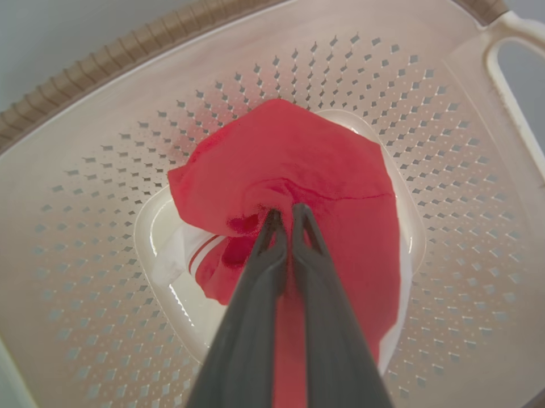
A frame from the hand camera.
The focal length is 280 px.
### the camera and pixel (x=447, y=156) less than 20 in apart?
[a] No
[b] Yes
[b]

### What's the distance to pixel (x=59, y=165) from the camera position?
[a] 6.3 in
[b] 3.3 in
[a]

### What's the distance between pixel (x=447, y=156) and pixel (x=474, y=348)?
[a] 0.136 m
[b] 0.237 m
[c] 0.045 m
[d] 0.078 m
[a]

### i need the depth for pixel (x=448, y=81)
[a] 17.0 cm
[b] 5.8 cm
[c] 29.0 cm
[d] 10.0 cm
[a]

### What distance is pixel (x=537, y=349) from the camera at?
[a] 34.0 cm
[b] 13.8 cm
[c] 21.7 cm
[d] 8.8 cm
[b]

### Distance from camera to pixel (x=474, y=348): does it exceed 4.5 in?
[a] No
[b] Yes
[b]

